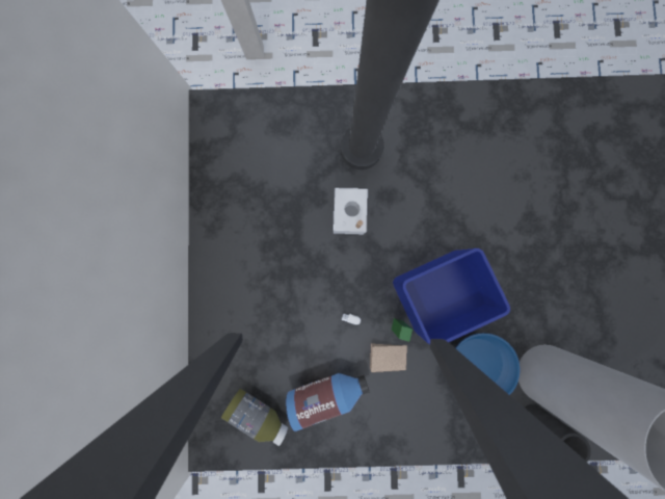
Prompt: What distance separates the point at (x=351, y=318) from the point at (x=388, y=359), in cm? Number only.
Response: 10.7

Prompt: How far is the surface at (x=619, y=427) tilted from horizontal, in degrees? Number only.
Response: 90

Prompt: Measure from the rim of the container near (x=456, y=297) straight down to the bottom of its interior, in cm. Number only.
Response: 6.3

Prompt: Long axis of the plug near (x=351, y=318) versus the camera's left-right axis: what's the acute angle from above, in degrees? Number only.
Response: 16

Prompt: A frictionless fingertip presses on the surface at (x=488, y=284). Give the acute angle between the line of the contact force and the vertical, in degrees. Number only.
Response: 90

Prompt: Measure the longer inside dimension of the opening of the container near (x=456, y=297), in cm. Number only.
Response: 14.8

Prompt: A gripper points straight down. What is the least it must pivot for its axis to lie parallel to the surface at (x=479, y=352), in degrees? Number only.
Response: 90

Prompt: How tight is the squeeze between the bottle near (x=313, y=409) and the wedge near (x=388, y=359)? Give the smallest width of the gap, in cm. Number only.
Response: 1.6

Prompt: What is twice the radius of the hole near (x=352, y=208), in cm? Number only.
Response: 3.1

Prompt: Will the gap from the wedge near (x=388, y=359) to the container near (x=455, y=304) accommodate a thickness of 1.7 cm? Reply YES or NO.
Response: YES.

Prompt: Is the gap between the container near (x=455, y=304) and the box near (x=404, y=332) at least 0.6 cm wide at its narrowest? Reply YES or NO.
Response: YES.

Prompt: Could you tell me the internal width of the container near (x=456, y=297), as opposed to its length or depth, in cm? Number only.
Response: 11.8

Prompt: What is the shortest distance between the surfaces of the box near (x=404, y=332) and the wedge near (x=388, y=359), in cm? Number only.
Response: 2.7

